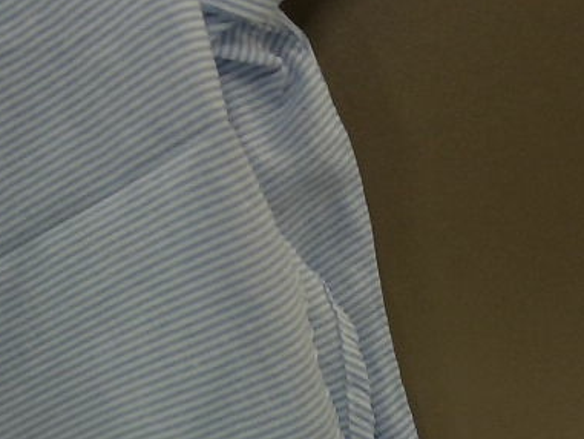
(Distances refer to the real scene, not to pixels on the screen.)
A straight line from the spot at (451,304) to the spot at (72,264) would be eleven centimetres long.
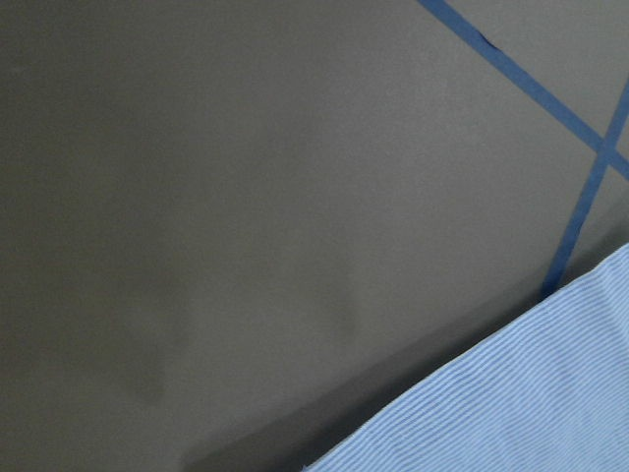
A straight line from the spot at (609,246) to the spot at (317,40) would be seventeen centimetres long.
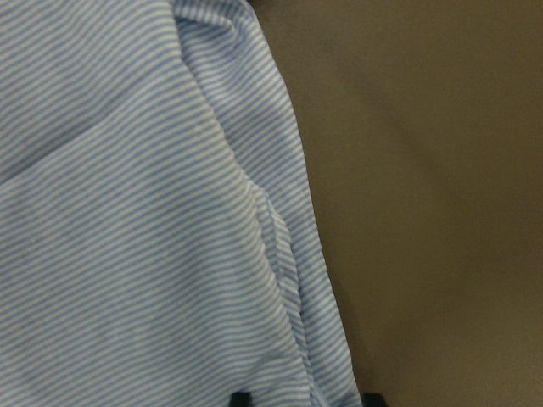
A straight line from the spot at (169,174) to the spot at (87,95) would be four centimetres long.
